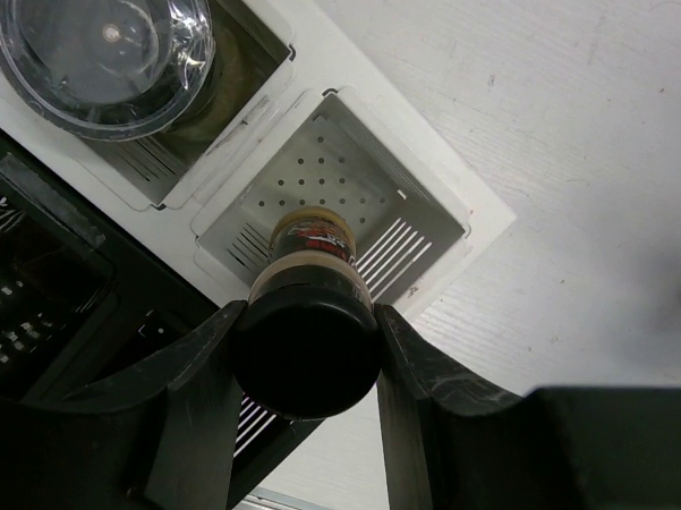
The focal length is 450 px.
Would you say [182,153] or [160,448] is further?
[182,153]

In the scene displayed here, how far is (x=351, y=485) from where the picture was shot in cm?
35.8

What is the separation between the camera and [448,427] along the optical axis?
0.05 m

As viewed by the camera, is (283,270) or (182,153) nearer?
(283,270)

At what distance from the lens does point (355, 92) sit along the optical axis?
0.521 ft

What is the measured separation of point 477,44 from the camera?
11.00 inches

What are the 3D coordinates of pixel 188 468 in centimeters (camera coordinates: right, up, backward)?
(-3.0, -4.2, -8.5)

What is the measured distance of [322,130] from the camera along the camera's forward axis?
26.1 centimetres

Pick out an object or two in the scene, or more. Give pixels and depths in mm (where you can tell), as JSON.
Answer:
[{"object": "squat clear jar", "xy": [99, 49]}, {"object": "slim dark bottle", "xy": [312, 245], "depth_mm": 155}]

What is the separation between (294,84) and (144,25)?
0.165ft

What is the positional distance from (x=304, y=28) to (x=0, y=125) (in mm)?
113

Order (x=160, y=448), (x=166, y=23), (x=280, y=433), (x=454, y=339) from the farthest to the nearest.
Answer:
1. (x=454, y=339)
2. (x=280, y=433)
3. (x=166, y=23)
4. (x=160, y=448)

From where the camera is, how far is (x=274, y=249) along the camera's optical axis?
0.17 meters

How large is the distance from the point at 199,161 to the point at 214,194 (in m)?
0.01

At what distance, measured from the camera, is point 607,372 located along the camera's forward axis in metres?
0.34

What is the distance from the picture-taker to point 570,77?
0.945ft

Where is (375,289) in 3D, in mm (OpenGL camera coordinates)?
(16, -16, -205)

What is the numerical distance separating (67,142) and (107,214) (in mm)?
28
